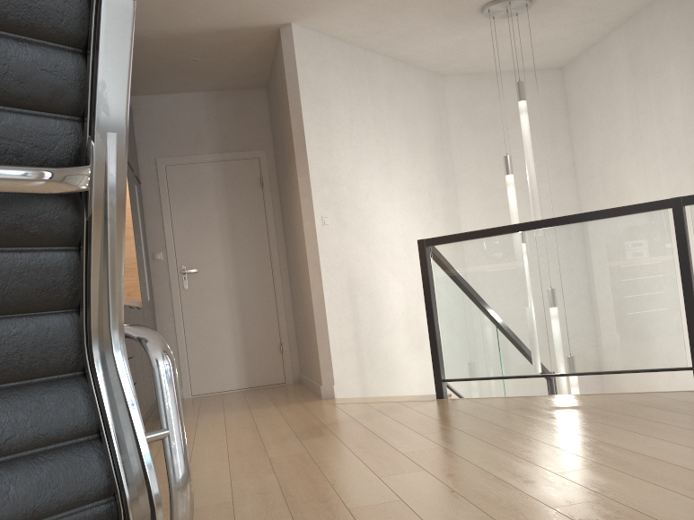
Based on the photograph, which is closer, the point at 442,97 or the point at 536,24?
the point at 536,24

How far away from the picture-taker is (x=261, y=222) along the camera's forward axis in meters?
7.22

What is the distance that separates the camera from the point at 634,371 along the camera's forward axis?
4.23 meters

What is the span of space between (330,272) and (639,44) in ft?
10.3

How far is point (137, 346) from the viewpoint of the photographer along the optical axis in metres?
5.13

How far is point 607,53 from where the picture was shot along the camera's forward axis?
6936 millimetres

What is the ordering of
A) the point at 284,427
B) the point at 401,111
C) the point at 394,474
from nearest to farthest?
the point at 394,474 < the point at 284,427 < the point at 401,111

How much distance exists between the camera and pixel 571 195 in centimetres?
773

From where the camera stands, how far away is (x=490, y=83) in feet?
25.2

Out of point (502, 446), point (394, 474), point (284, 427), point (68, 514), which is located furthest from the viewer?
point (284, 427)

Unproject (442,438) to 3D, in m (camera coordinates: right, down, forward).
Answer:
(0.43, 0.81, 3.57)

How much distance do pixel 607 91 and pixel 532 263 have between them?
3112 mm

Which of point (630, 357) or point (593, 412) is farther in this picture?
point (630, 357)

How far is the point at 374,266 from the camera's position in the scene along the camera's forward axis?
245 inches

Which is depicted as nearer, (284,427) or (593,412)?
(593,412)

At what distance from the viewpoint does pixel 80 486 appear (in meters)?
0.71

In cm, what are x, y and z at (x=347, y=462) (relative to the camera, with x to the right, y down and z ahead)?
(0, 85, 331)

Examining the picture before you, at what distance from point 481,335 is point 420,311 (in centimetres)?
196

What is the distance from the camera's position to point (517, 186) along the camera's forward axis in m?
7.64

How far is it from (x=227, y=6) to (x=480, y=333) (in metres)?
2.70

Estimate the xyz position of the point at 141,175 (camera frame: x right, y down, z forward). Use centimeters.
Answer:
(-180, -74, 708)

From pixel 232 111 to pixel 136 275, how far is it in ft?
6.89

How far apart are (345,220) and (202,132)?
6.40 feet
